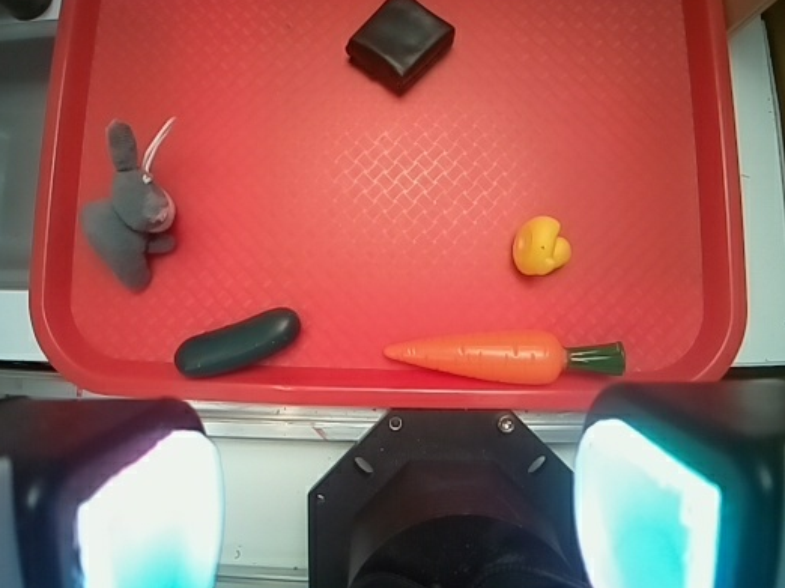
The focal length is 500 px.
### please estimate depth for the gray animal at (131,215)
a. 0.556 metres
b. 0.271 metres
b

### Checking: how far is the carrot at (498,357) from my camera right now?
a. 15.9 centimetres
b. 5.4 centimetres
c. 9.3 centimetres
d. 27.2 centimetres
d

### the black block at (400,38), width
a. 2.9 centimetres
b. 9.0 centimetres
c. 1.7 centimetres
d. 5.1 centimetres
d

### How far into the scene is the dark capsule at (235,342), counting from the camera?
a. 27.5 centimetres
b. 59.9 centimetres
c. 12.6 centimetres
a

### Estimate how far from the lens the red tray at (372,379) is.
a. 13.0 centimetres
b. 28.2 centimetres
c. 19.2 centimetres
b

